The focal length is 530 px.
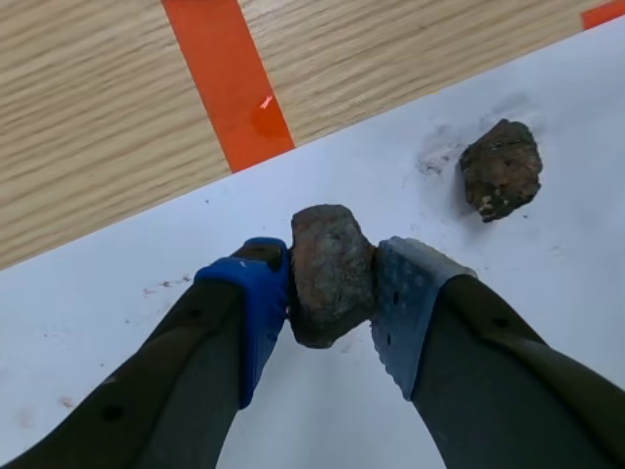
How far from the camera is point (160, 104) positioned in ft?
0.49

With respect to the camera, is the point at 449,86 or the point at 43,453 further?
the point at 449,86

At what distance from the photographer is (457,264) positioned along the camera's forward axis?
4.65 inches

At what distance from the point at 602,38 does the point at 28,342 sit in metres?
0.20

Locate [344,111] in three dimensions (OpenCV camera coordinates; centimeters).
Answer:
(0.9, -3.6, 15.9)

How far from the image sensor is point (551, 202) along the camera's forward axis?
174 mm

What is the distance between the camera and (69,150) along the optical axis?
0.15 meters

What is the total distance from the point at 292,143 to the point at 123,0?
0.201 feet

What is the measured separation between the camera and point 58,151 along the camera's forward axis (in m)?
0.14

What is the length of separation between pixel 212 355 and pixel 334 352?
7.6 centimetres

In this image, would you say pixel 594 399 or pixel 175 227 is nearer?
pixel 594 399

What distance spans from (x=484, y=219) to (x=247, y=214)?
7.0 centimetres

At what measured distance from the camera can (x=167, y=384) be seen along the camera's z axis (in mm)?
79

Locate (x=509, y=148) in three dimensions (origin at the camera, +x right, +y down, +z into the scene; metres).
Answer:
(0.054, -0.024, 0.151)

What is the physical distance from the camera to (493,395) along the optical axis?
0.305 ft

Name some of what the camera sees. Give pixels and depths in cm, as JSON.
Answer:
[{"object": "white sheet", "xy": [590, 260], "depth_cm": 17.9}]

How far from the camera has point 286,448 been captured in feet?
0.55

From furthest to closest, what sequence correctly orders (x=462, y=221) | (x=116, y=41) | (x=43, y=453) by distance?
(x=462, y=221) > (x=116, y=41) > (x=43, y=453)
